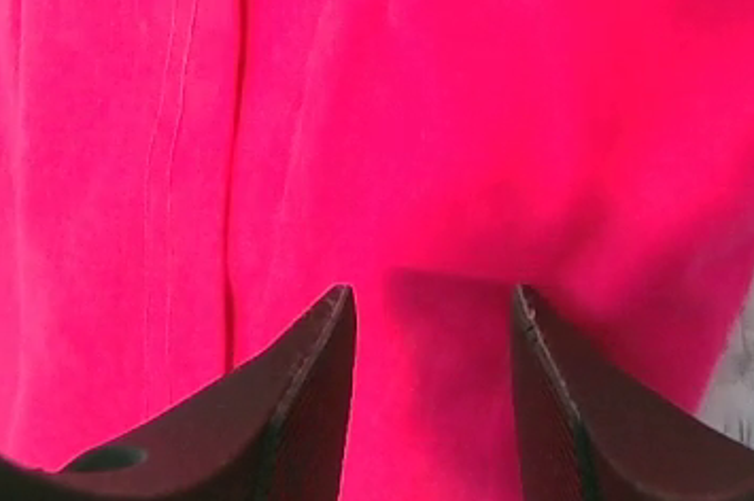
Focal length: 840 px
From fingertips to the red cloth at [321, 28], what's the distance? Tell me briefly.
Approximately 62 millimeters.
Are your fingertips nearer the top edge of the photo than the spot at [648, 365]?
Yes.
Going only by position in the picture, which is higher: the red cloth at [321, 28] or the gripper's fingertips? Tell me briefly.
The red cloth at [321, 28] is higher in the picture.
